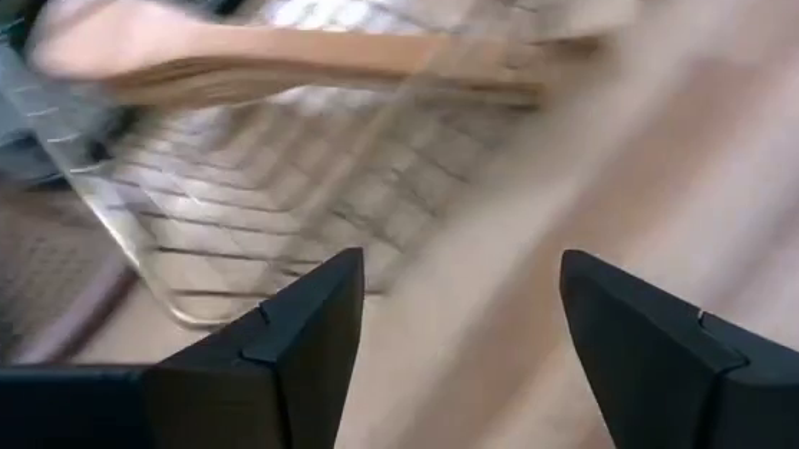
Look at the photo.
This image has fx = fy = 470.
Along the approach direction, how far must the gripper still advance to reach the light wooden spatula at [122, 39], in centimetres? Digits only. 20.5
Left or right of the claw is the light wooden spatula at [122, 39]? left
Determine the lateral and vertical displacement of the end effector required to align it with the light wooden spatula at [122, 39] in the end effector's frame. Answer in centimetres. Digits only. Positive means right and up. (-19.5, 4.9)
